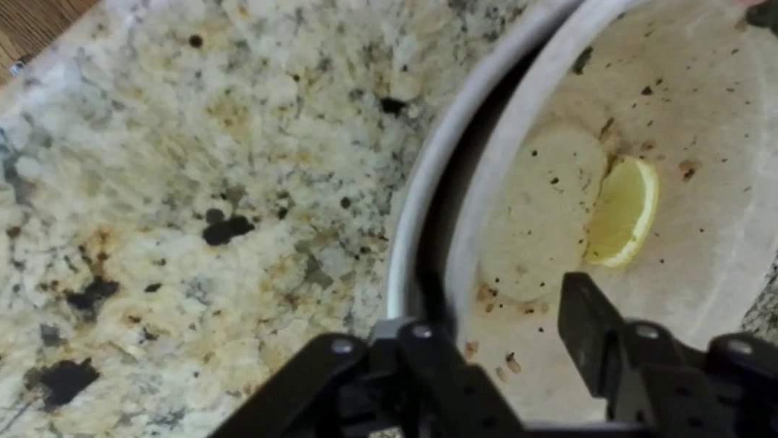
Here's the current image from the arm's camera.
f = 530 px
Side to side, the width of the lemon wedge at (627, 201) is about 2.6 cm.
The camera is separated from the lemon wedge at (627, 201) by 24.7 cm.
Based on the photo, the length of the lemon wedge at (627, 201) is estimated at 5.3 cm.
